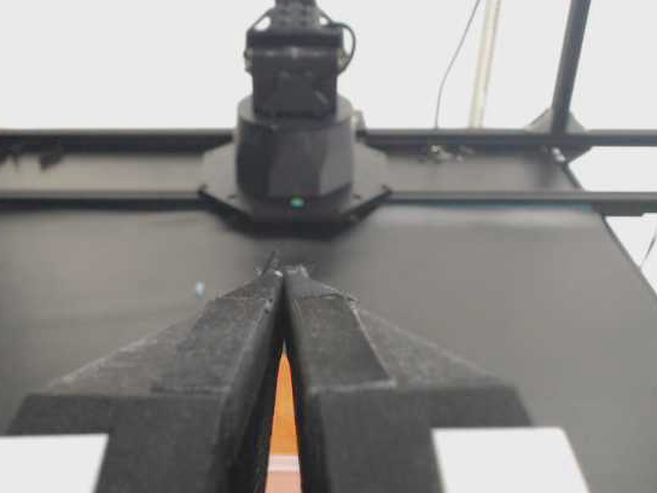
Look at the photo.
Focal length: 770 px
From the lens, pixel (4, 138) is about 81.5 centimeters away.
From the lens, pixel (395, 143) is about 83.8 centimeters away.
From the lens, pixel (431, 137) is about 83.9 centimeters away.
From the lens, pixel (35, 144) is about 81.9 centimeters away.
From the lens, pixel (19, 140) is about 81.7 centimeters away.
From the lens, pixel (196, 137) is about 82.6 centimeters away.
